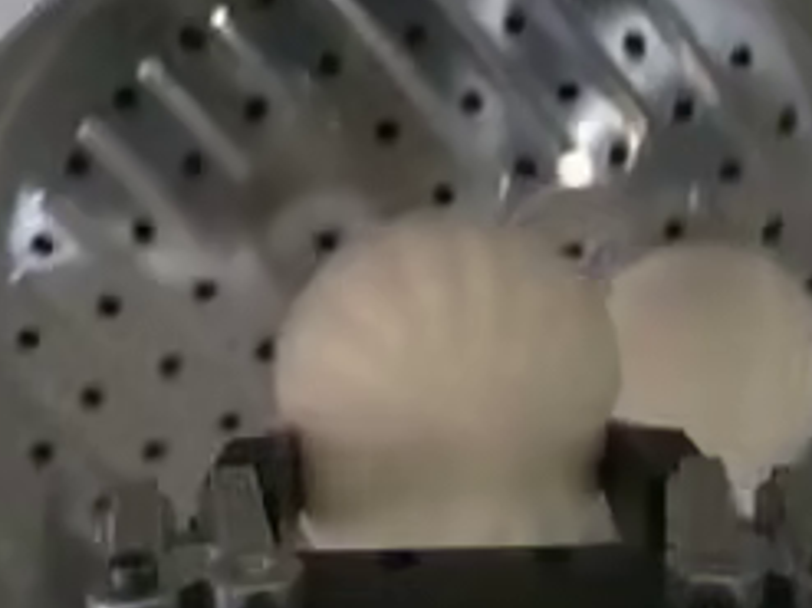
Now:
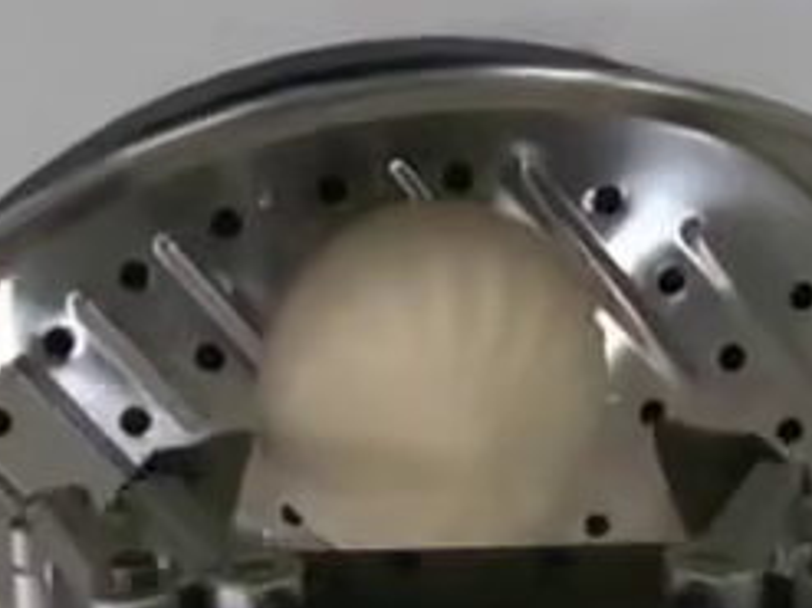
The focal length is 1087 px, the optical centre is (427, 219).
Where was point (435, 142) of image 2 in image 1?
out of view
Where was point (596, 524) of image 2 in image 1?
[570, 250]
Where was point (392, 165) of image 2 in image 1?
out of view
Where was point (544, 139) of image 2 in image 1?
out of view
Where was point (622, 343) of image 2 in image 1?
[595, 96]
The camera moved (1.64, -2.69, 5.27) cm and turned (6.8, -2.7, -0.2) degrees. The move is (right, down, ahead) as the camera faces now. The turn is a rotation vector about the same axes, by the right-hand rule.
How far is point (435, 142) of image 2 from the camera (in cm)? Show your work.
In image 1: out of view, so can't triangulate
Estimated depth ~ 23.9 cm
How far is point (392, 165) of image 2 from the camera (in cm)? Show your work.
In image 1: out of view, so can't triangulate
Estimated depth ~ 23.9 cm
